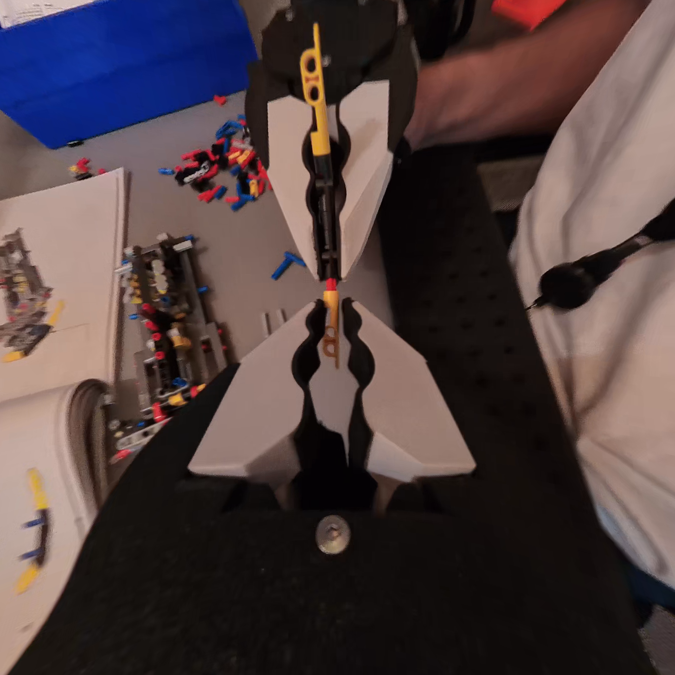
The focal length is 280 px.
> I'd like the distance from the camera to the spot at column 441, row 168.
Approx. 26.1 cm
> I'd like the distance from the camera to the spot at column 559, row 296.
Approx. 20.0 cm
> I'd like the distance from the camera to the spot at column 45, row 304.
Approx. 27.0 cm
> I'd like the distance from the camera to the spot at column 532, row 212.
Approx. 25.1 cm
